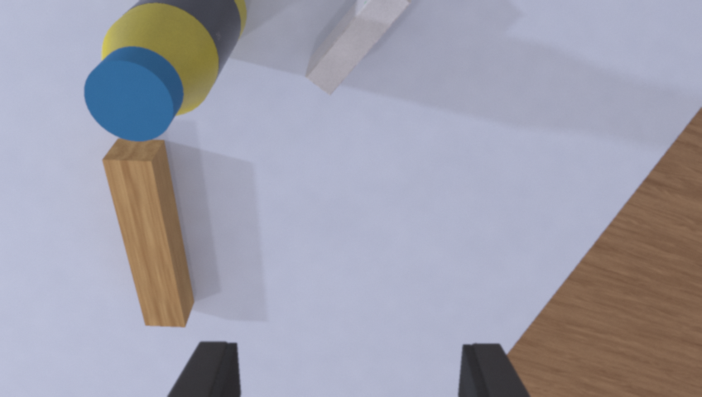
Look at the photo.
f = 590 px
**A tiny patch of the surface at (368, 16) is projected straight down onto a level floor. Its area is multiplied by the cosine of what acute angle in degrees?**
around 0 degrees

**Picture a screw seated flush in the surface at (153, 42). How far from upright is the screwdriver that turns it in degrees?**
around 68 degrees

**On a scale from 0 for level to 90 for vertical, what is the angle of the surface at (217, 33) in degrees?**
around 90 degrees

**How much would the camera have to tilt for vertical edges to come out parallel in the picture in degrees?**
around 55 degrees

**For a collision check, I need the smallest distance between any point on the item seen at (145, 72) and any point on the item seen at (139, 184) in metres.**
around 0.058m

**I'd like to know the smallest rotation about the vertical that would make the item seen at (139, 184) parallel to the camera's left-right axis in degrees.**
around 89 degrees

